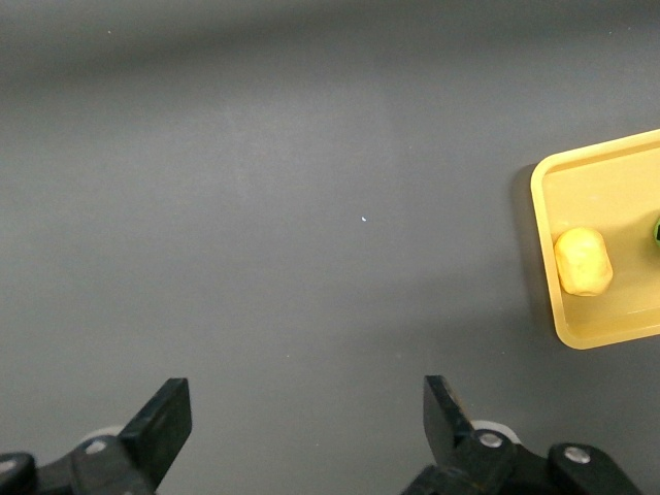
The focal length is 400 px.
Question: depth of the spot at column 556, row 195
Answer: About 53.0 cm

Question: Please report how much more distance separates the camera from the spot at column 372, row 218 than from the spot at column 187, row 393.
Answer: About 39.7 cm

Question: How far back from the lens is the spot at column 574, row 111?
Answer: About 51.9 cm

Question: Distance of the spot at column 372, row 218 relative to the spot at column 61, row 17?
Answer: About 49.9 cm

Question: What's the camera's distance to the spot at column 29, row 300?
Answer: About 58.1 cm

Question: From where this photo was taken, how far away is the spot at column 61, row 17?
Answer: About 53.4 cm

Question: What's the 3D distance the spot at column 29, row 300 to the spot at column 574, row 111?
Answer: About 80.6 cm

